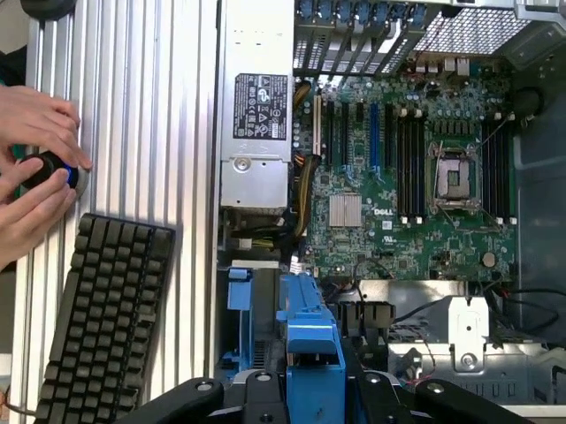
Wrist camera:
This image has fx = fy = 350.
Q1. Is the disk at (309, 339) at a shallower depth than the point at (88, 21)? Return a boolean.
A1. true

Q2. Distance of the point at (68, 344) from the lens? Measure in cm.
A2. 44.2cm

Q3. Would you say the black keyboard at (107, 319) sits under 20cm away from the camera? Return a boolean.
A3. false

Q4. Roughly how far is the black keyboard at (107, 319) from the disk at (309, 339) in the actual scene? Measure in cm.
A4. 42.0cm

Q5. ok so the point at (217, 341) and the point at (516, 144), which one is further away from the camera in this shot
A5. the point at (516, 144)

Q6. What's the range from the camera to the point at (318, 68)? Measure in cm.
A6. 47.8cm

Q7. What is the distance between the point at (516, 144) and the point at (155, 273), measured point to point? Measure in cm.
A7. 53.5cm

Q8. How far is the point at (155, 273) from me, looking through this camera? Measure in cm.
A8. 45.2cm

